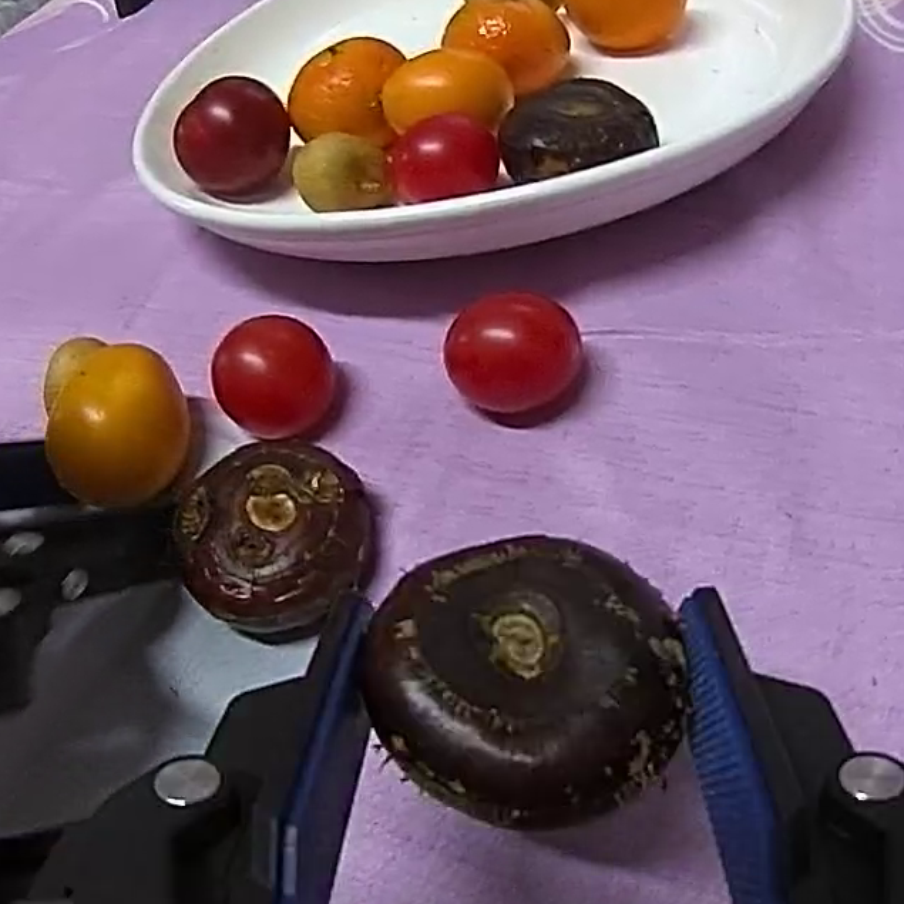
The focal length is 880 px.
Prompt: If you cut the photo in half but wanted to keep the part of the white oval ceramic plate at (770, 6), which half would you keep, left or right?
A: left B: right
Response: B

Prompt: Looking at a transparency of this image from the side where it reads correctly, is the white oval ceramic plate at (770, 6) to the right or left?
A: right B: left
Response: A

